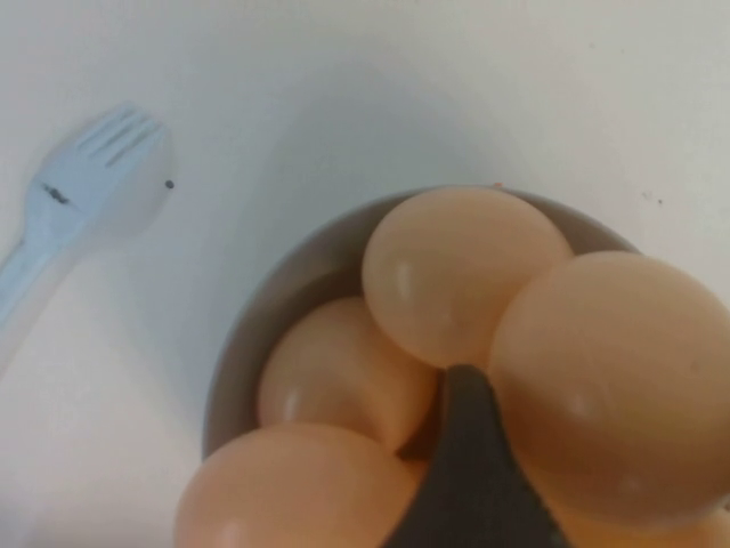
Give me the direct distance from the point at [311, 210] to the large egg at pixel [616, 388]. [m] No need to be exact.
0.14 metres.
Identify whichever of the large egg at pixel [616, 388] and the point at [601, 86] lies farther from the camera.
The point at [601, 86].
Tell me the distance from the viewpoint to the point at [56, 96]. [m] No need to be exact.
0.24 metres.
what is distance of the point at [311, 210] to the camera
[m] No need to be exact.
0.23 metres.
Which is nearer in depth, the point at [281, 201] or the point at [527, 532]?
The point at [527, 532].
